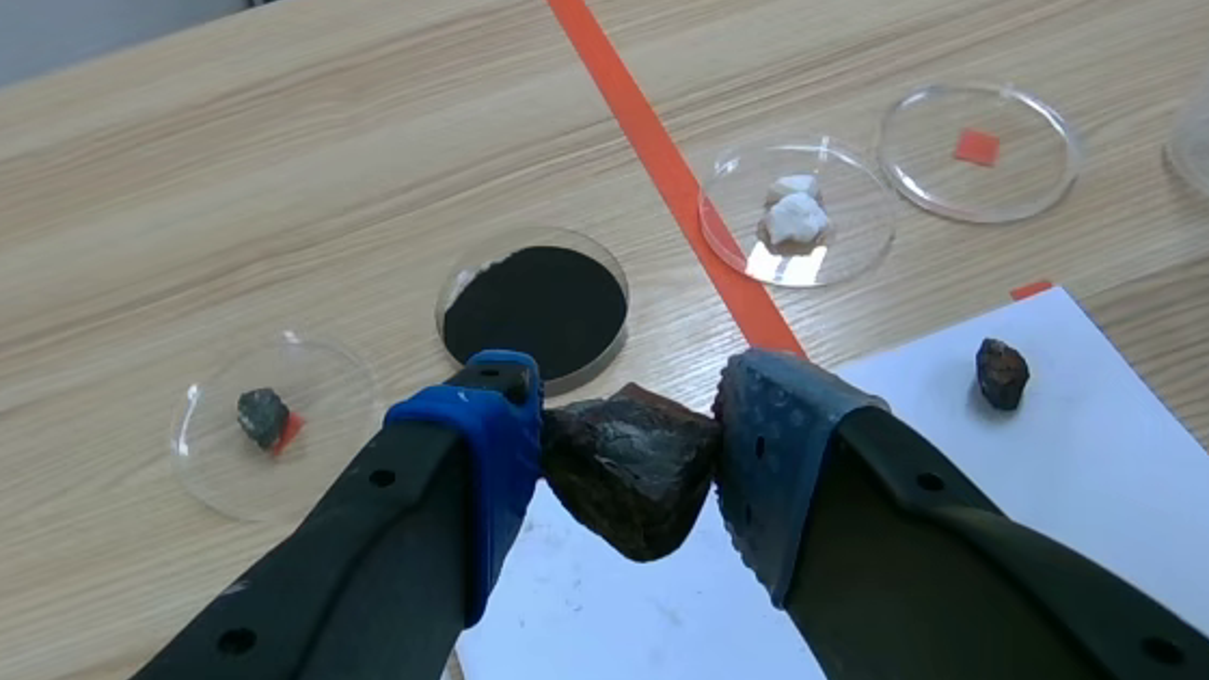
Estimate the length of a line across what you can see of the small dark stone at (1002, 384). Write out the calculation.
Actual span ≈ 2.7 cm
Edge pixels: (1002, 342), (1002, 409)
Span in pixels = 409 − 342 = 67 px
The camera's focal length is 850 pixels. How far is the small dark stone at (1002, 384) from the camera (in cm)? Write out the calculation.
Distance from the camera = focal length × actual span / span in pixels = 850 × 2.7 / 67 = 34.3 cm
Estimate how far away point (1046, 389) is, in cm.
34.5
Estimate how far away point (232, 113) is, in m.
0.485
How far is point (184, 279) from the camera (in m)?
0.423
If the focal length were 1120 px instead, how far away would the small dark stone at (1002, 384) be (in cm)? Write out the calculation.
Distance from the camera = focal length × actual span / span in pixels = 1120 × 2.7 / 67 = 45.1 cm
